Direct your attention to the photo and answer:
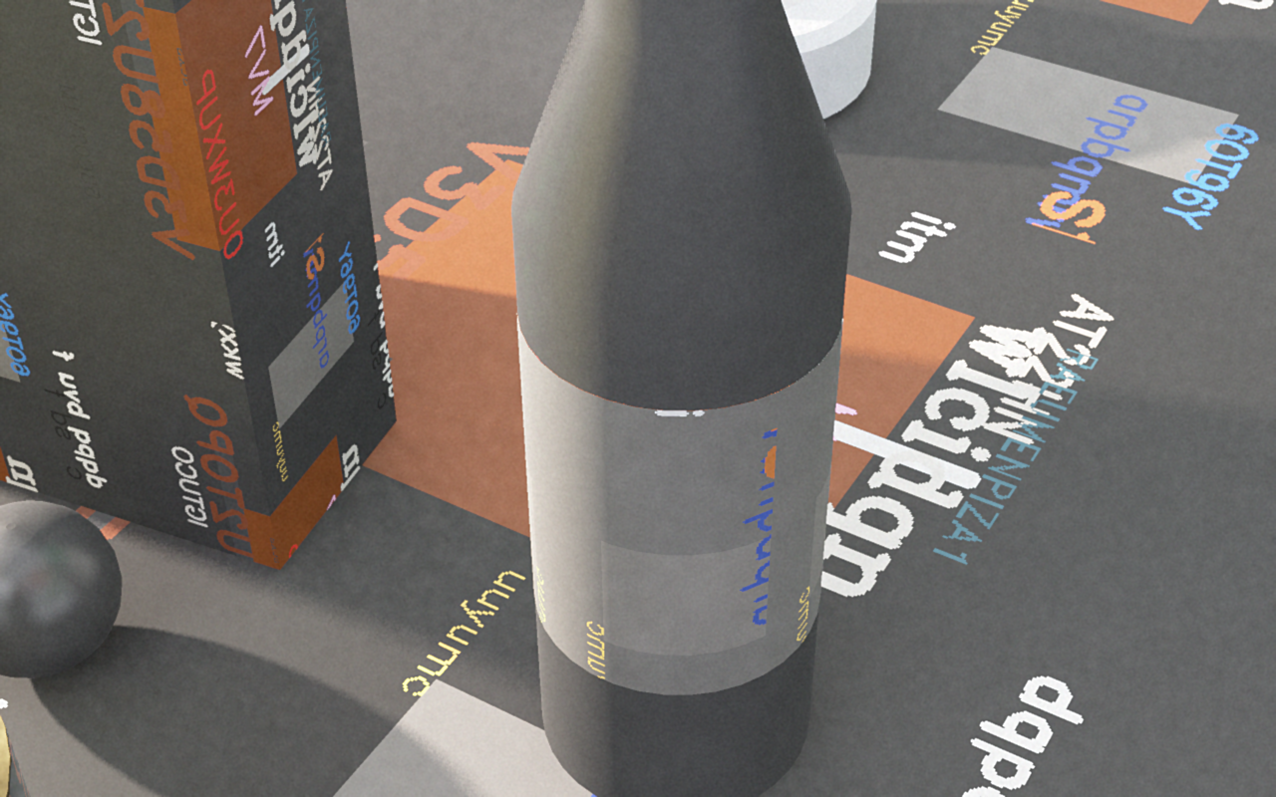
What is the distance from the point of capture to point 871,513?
0.468m

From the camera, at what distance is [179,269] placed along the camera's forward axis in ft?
1.311

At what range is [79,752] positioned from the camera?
41.3cm

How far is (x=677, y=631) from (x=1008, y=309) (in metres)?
0.208

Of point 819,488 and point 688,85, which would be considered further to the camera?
point 819,488

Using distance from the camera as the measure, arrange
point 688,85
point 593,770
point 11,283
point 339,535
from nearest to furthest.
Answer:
point 688,85, point 593,770, point 11,283, point 339,535

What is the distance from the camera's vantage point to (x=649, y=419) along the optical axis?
325 mm

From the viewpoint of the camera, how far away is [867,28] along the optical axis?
59.7 cm

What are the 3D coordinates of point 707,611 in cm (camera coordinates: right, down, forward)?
(1.3, 4.1, 35.7)

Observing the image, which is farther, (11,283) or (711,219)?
(11,283)

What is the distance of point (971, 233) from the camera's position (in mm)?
558

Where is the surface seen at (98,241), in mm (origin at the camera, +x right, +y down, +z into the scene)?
(-116, -34, 405)

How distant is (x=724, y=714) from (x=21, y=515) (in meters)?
0.161

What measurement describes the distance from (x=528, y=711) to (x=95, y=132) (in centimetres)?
15.6

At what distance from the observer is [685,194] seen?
30.2cm

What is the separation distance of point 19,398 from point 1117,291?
0.983ft

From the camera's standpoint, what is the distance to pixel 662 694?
373mm
